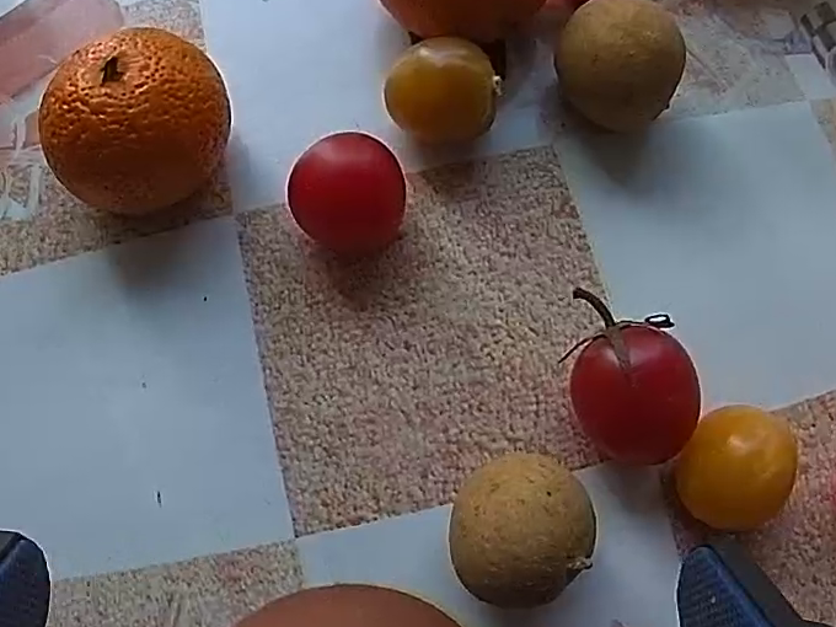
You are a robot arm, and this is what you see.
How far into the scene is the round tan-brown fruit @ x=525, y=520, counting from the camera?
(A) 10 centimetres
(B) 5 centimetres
(A)
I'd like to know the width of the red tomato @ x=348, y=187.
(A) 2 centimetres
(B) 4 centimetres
(A)
